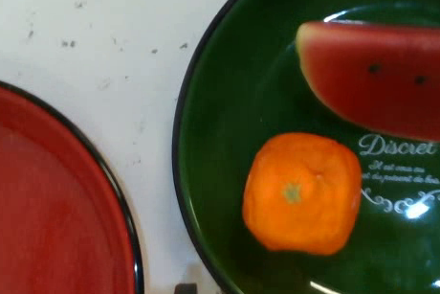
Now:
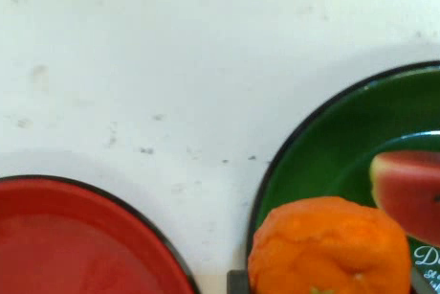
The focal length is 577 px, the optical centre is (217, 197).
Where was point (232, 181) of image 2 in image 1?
[163, 73]
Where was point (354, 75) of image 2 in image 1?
out of view
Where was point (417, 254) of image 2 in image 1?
[362, 143]
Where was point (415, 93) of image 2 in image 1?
out of view
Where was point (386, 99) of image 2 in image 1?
out of view
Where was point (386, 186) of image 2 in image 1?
[314, 57]
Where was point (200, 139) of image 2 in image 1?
[126, 27]
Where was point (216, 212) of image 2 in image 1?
[146, 108]
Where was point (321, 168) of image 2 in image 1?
[257, 51]
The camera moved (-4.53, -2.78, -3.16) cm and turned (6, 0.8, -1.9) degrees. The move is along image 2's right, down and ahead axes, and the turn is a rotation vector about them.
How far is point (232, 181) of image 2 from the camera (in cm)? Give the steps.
In image 1: (163, 73)
Lens distortion: small
Without the rotation = (163, 73) rotated by (-6, -0.8, 1.9) degrees = (159, 133)
Disparity in x = 159 − 232 = -73 px
Pixels from centre = 159 − 217 = -58 px
Depth = (focal length × move right − pixels from centre × move ahead) ÷ disparity = (577 × (-4.53) − (-58) × (-3.16)) ÷ (-73) = (-2613.81 − 183.28) ÷ (-73) = -2797.09 ÷ (-73) = 38.3 cm
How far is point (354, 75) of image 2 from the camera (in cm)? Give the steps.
In image 1: out of view, so can't triangulate
Estimated depth ≈ 37.6 cm
